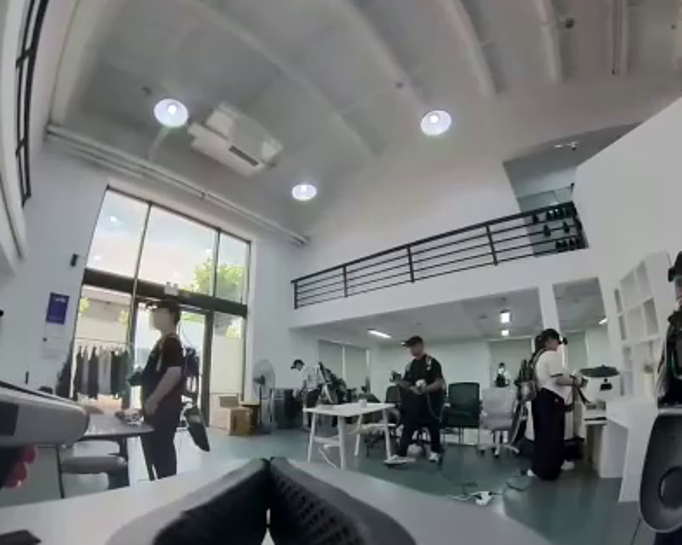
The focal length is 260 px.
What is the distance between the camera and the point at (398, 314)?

Approximately 5.30 m.

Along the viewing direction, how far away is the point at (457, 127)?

It's 5.58 m away.

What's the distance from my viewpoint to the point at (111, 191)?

That's 3.81 m.

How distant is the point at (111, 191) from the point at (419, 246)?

About 6.10 m, straight-line.

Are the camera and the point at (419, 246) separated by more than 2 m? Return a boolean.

True

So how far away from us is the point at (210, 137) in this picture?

Around 4.44 m.

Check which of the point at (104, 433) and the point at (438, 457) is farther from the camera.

Probably the point at (438, 457).

